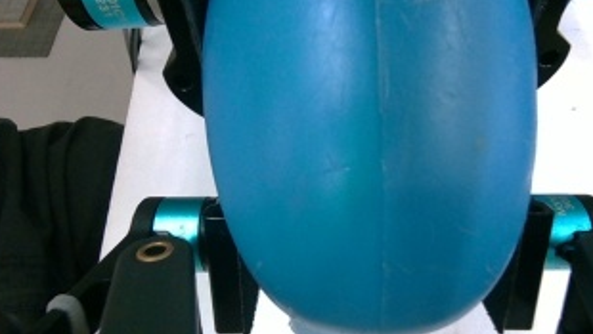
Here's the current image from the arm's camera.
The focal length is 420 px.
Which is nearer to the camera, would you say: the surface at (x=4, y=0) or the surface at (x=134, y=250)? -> the surface at (x=134, y=250)
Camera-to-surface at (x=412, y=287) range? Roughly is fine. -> 55 mm
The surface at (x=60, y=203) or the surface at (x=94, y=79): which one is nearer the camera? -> the surface at (x=60, y=203)
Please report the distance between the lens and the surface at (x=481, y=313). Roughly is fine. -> 298 mm
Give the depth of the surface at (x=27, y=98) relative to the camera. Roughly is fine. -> 1317 mm
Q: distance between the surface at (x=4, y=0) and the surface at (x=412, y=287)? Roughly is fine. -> 1898 mm
